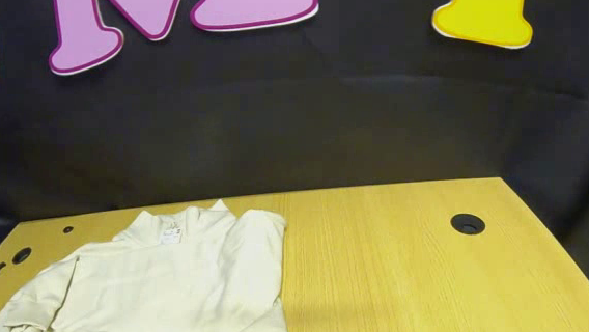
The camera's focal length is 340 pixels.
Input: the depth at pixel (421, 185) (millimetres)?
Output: 583 mm
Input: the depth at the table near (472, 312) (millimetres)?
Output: 311 mm
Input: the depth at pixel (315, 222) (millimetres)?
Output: 514 mm
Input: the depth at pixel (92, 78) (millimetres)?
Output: 399 mm
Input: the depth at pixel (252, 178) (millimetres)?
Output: 567 mm
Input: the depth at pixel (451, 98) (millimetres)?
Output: 474 mm
